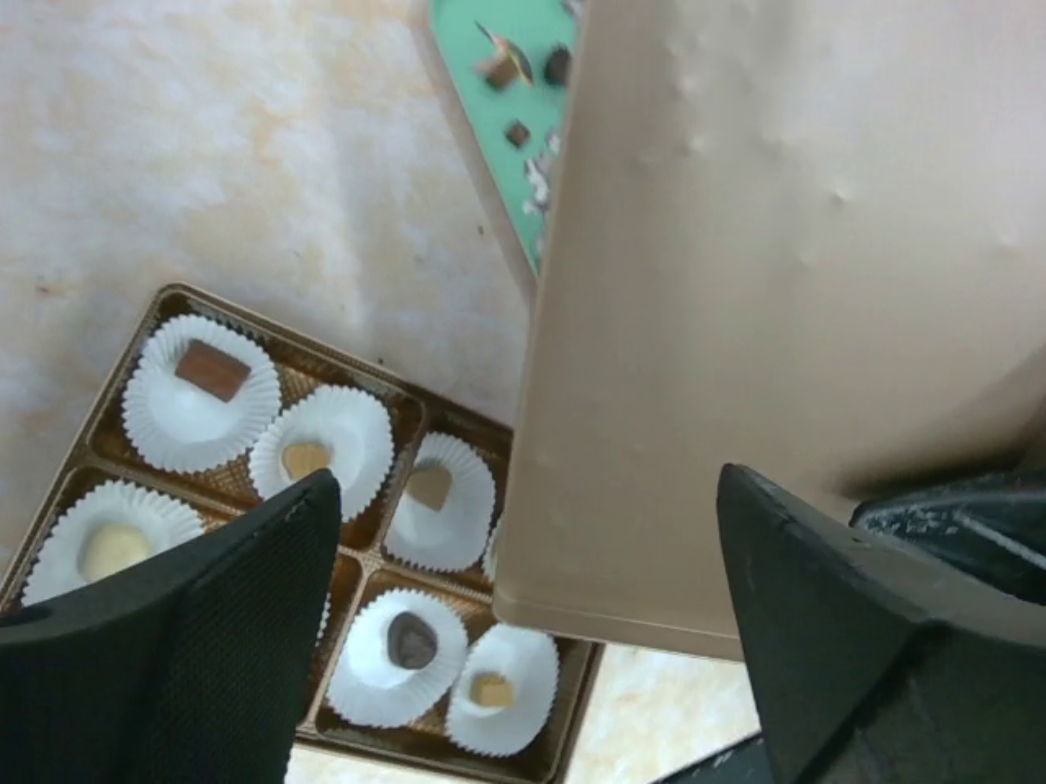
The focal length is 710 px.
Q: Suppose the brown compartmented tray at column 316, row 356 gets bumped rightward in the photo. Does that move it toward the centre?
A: yes
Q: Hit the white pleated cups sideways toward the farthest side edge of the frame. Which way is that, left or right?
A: right
